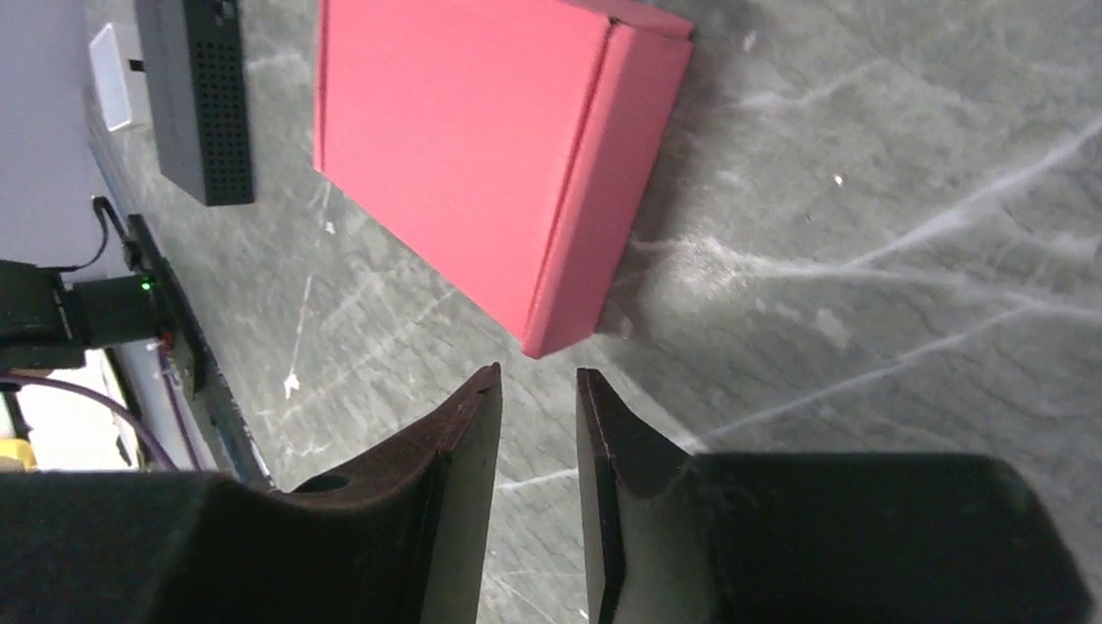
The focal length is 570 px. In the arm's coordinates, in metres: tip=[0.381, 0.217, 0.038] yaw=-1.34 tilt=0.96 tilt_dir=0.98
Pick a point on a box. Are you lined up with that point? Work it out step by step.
Box: pixel (495, 103)
Spot straight below the gripper: (599, 359)
Error right in the picture ≈ -0.010 m
Error up in the picture ≈ 0.070 m
Picture right, in the arm's axes = (cos(yaw), sin(yaw)) = (cos(-1.34), sin(-1.34)) = (0.229, -0.973)
Picture up, in the arm's axes = (-sin(yaw), cos(yaw)) = (0.973, 0.229)
Move = error right * picture right + error up * picture up = -0.010 * (0.229, -0.973) + 0.070 * (0.973, 0.229) = (0.066, 0.026) m
Goal = tip + move = (0.381, 0.217) + (0.066, 0.026) = (0.447, 0.243) m
Distance to move = sqrt(0.066^2 + 0.026^2) = 0.071 m
Lined up (within 0.02 m)? 0.071 >= 0.02, so no
